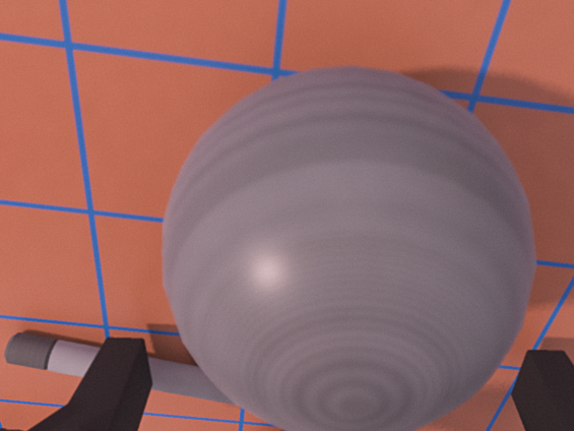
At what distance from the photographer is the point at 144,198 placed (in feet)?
0.38

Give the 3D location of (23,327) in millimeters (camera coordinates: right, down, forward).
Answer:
(-71, 30, 142)

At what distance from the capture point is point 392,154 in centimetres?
5.8

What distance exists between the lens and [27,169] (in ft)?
0.36

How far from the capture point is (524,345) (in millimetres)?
137

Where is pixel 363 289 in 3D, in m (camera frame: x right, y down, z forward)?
(0.008, 0.008, 0.055)

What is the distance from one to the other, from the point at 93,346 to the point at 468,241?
0.391 ft

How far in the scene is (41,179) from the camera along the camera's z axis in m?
0.11

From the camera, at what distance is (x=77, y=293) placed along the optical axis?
0.13 metres

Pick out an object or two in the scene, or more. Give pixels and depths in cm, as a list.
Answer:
- ball (347, 254): 5.5 cm

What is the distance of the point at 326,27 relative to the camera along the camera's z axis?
0.09 metres

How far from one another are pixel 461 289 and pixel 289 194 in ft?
0.07

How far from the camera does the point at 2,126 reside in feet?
0.35
